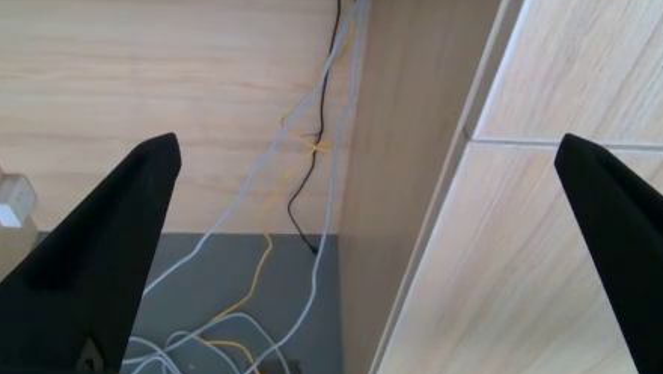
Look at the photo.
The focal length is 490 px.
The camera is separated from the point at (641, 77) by thirty-five centimetres.
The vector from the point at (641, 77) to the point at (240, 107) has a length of sixty-nine centimetres.
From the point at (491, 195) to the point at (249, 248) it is eighty-two centimetres.
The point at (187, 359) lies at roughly one hundred one centimetres from the camera.
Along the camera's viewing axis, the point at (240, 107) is ninety-one centimetres out.
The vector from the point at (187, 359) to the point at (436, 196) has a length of seventy-eight centimetres.
